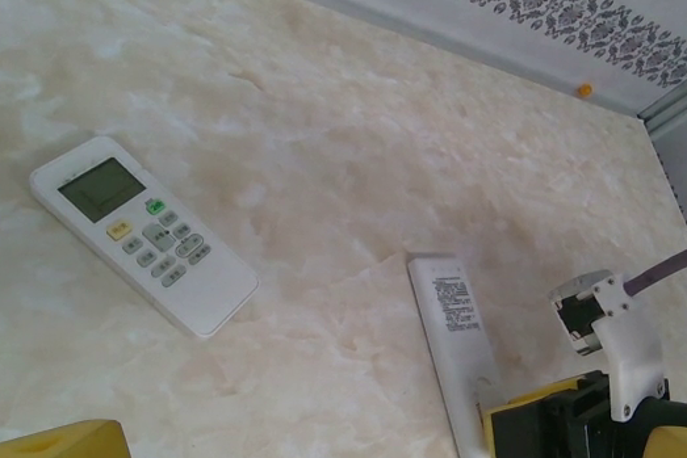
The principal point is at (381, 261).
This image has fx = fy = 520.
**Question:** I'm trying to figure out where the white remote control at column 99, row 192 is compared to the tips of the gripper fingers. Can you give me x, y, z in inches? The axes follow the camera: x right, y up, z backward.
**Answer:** (-6.3, 2.9, -7.7)

